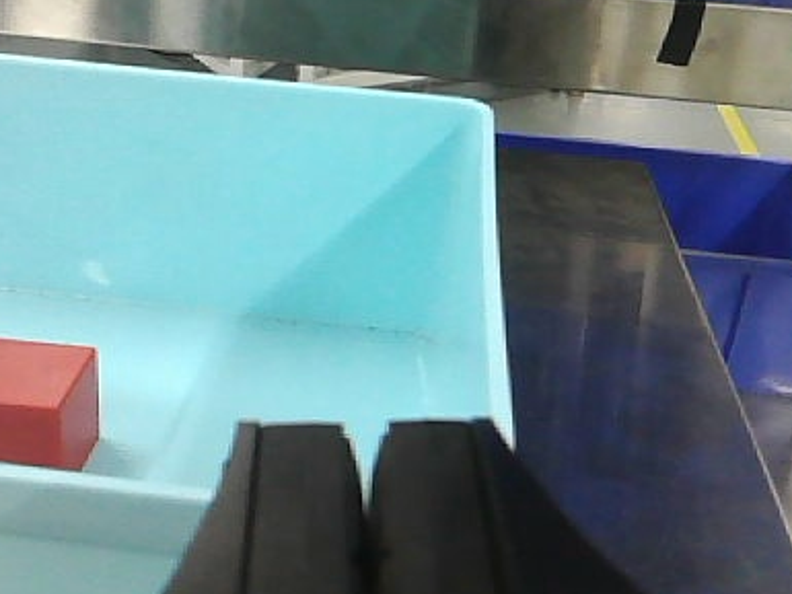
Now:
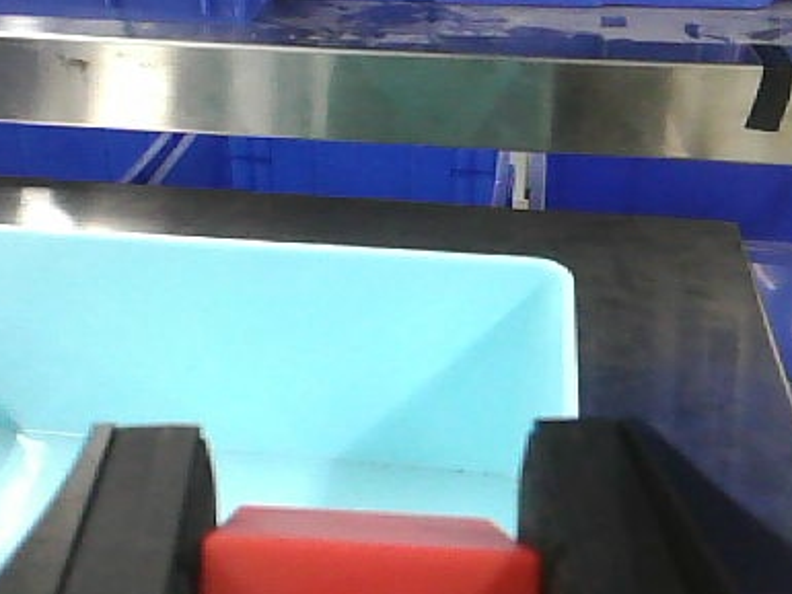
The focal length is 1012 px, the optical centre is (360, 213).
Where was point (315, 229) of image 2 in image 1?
hidden
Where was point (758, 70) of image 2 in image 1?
[670, 4]
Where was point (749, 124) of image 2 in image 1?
[661, 58]
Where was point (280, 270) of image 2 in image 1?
[199, 100]
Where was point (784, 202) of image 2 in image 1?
[688, 223]
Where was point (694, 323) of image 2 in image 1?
[604, 233]
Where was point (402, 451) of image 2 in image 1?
[312, 308]
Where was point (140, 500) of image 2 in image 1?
on the gripper
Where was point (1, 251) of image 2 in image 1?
out of view
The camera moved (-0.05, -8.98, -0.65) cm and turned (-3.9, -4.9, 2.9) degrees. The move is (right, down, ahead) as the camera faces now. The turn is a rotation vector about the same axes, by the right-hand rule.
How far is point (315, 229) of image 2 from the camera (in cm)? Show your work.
Same point in image 1: hidden, so can't triangulate
Estimated depth ≈ 62.1 cm
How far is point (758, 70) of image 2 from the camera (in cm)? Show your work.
Same point in image 1: (670, 4)
Lens distortion: small
Without the rotation = (670, 4) rotated by (3.9, 4.9, -2.9) degrees = (760, -95)
Disparity in y = -95 − 70 = -165 px
Pixels from centre = -95 − 213 = -308 px
Depth = (focal length × move down − pixels from centre × move ahead) / disparity = (1012 × (-8.98) − (-308) × (-0.65)) / (-165) = (-9087.76 − 200.2) / (-165) = -9287.96 / (-165) = 56.3 cm
